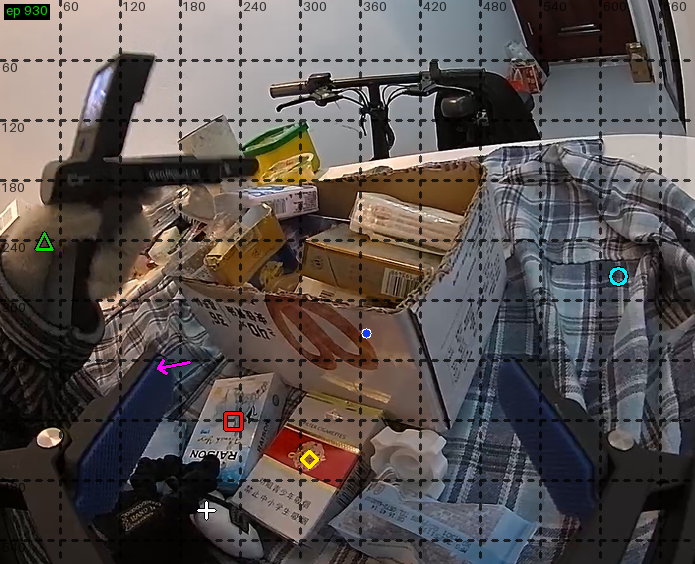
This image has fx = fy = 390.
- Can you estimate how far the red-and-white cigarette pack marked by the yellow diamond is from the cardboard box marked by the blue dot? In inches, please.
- 3.4 inches or so.
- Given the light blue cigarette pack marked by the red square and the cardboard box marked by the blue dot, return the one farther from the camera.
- The light blue cigarette pack is the farther one.
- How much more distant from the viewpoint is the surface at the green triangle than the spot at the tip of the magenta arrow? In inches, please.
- My estimate is 3.9 inches.
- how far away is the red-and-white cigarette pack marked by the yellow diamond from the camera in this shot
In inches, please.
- Somewhere near 7.8 inches.
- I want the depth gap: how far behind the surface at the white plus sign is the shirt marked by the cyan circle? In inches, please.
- The shirt marked by the cyan circle is farther by 2.4 inches.
